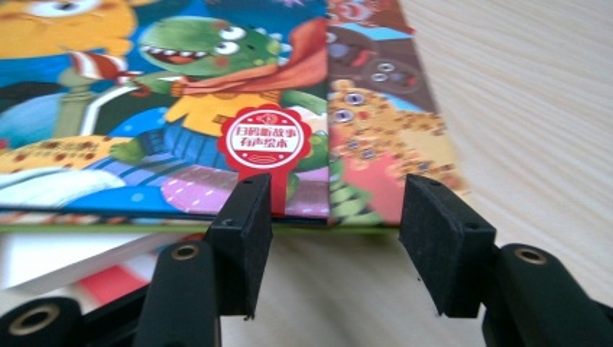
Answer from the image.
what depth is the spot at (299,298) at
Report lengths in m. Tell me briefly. From the viewpoint of this photo, the spot at (299,298) is 0.139 metres away.
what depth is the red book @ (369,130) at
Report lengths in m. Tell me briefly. From the viewpoint of this photo, the red book @ (369,130) is 0.145 metres away.
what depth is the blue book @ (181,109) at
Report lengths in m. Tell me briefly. From the viewpoint of this photo, the blue book @ (181,109) is 0.130 metres away.
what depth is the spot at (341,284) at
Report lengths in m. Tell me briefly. From the viewpoint of this photo, the spot at (341,284) is 0.143 metres away.
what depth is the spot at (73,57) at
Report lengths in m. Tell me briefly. From the viewpoint of this photo, the spot at (73,57) is 0.150 metres away.
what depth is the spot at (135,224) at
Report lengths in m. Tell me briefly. From the viewpoint of this photo, the spot at (135,224) is 0.116 metres away.
